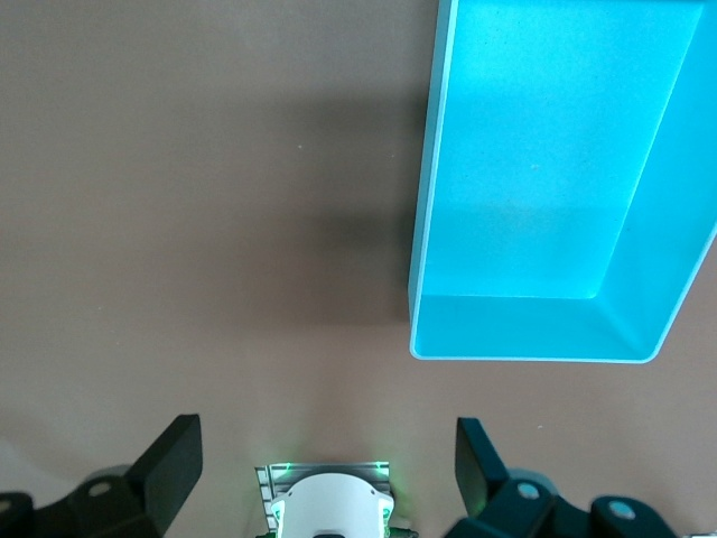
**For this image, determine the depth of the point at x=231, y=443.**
60.9 cm

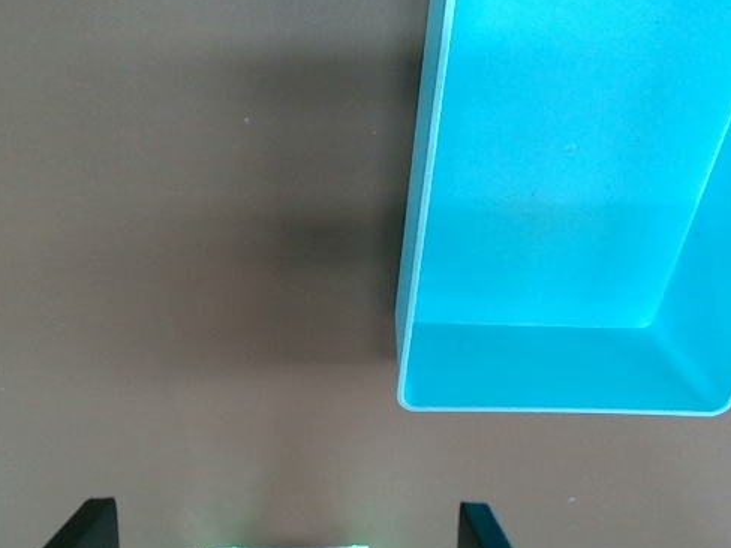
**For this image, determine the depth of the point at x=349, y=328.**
48.3 cm

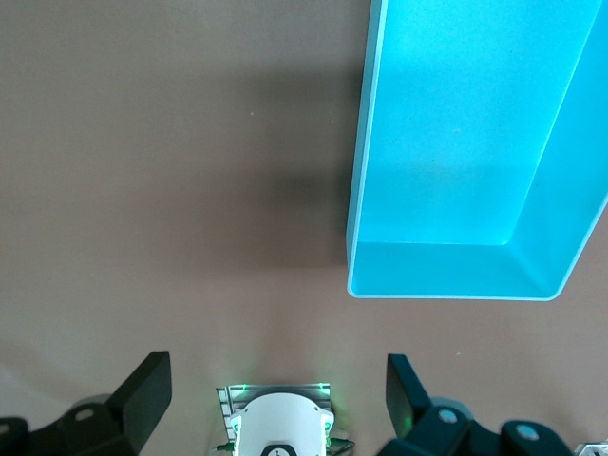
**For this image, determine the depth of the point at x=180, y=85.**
38.1 cm

